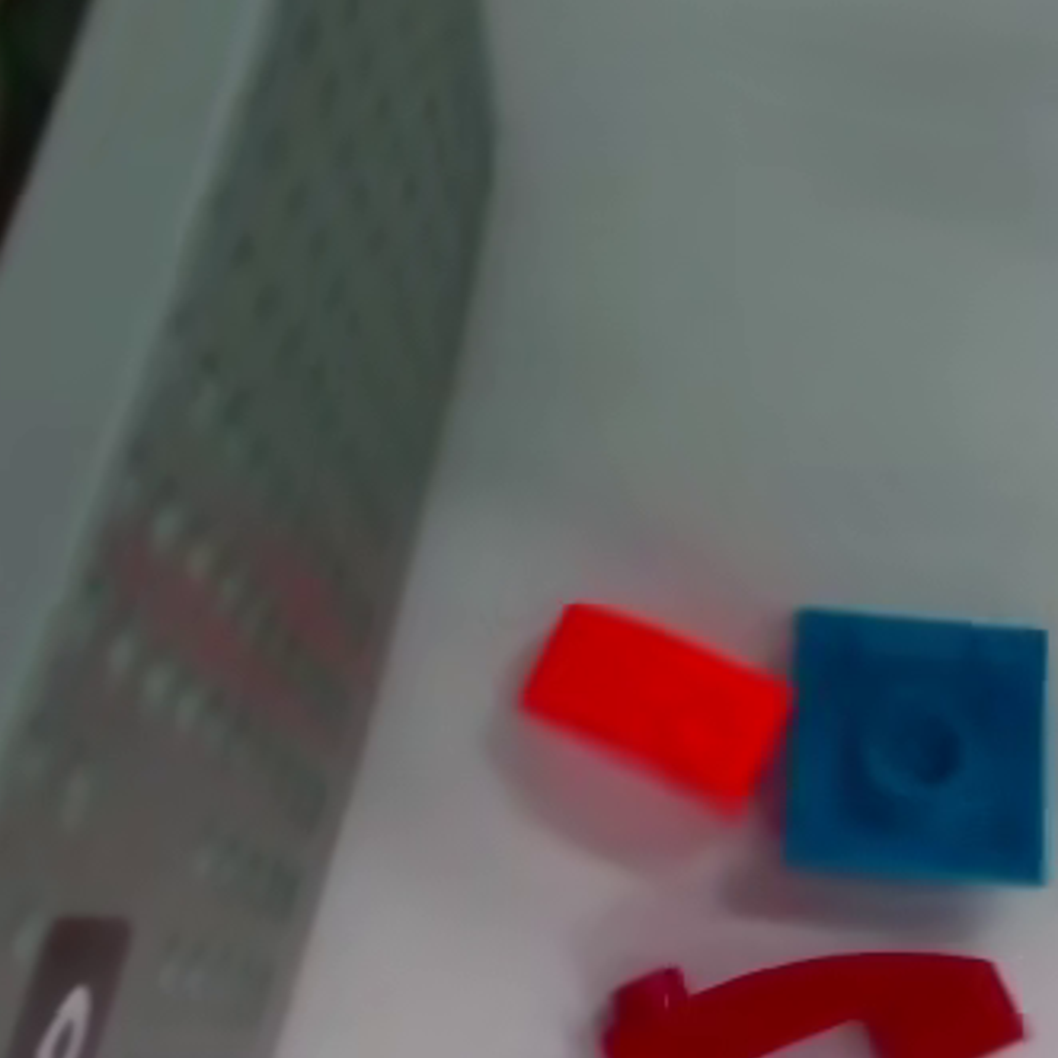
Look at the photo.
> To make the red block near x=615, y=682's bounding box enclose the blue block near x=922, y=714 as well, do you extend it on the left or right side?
Right
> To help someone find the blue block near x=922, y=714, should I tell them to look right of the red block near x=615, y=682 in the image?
Yes
